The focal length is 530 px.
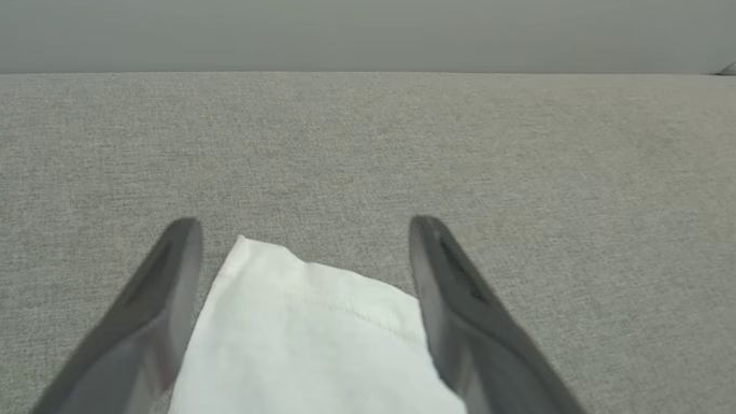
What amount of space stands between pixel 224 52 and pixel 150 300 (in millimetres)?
477

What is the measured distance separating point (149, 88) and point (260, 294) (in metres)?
0.136

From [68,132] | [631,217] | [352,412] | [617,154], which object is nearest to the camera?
[352,412]

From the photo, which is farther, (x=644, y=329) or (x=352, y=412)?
(x=644, y=329)

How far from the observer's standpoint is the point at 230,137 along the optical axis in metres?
0.252

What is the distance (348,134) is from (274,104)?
4.3 centimetres

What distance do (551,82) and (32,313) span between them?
0.367 meters

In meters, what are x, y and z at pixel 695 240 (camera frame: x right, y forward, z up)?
(0.178, 0.317, -0.018)

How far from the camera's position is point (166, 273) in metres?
0.085

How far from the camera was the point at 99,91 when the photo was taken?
24.7 cm

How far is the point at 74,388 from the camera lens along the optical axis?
6.3 centimetres

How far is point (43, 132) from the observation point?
21.7 centimetres

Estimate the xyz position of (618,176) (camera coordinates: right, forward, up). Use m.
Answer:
(0.144, 0.331, 0.018)

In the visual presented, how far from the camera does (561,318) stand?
0.249 m

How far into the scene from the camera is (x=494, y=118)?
337mm

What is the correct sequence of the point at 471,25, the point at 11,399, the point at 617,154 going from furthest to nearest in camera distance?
1. the point at 471,25
2. the point at 617,154
3. the point at 11,399

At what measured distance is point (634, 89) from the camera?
429 mm

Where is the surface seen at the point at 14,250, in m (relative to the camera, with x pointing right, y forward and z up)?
(-0.133, 0.179, -0.016)

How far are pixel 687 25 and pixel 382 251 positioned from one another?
2.117 feet

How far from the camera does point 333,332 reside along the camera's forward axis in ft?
0.652

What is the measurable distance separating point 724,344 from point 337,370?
19.9cm

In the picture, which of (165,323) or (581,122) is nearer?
(165,323)
